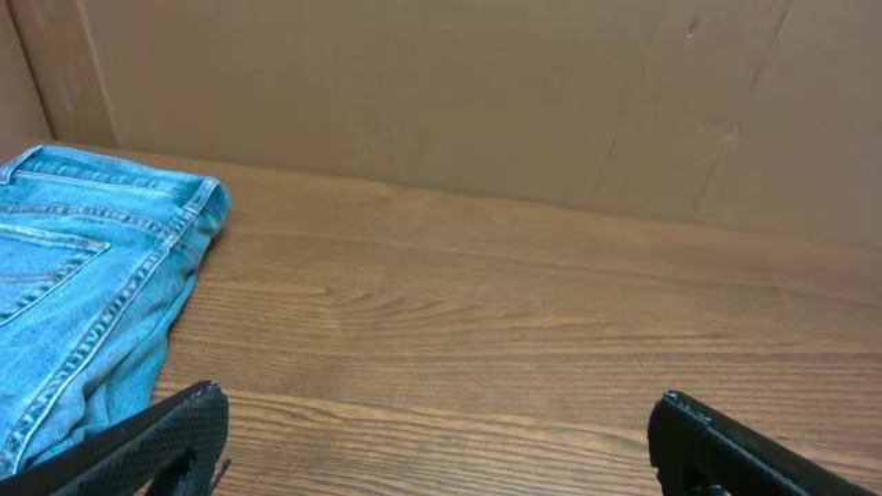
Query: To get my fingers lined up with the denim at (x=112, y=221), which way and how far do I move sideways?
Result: Looks like 26.2 cm to the left.
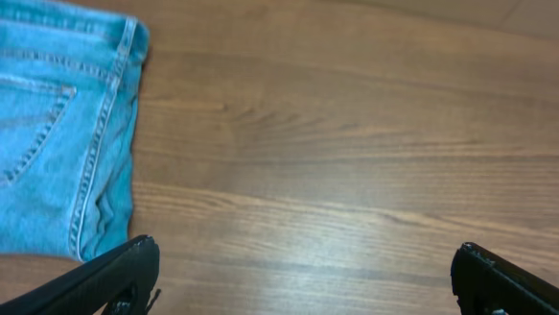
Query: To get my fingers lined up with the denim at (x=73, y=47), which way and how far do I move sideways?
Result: Looks like 27.8 cm to the left.
